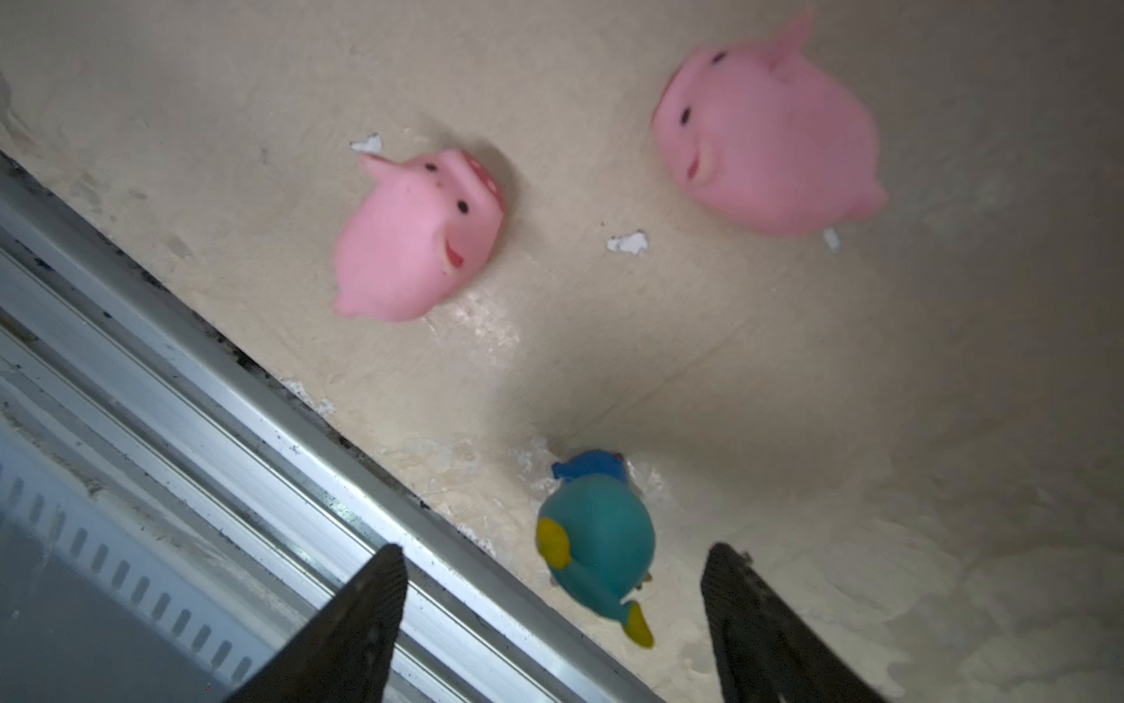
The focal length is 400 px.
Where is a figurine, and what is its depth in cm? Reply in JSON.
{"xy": [595, 535], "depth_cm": 8.7}
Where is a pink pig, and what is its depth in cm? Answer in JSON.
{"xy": [767, 137], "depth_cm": 7.8}
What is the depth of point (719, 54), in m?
0.080
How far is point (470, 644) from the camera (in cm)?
15.8
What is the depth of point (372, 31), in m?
0.108
